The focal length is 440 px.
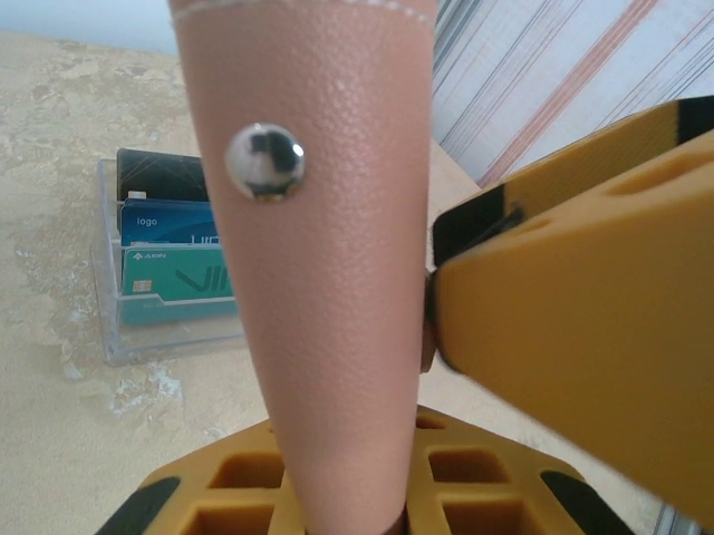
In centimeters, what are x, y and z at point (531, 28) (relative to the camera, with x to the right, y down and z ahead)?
(28.0, -37.0, 67.3)

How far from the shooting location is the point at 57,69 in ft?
1.361

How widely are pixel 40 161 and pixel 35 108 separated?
0.223 feet

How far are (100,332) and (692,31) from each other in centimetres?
73.2

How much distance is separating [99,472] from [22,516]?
34 millimetres

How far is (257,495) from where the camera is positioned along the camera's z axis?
0.192ft

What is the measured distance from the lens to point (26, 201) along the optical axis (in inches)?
12.14

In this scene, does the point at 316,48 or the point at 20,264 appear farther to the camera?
the point at 20,264

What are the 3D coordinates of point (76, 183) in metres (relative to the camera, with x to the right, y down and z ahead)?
(-0.217, -0.064, 0.339)

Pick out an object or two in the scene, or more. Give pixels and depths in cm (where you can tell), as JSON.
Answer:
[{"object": "snap button", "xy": [264, 162], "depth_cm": 3.6}, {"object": "clear plastic stand", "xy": [112, 323]}]

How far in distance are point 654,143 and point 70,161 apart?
0.395m

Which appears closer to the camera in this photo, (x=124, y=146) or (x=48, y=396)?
(x=48, y=396)

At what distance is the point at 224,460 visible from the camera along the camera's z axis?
68mm

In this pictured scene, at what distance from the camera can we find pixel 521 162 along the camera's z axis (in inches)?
28.48

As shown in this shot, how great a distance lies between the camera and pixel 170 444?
0.826 ft

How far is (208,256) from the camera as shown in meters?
0.290

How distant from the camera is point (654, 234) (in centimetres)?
3.7

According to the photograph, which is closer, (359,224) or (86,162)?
(359,224)
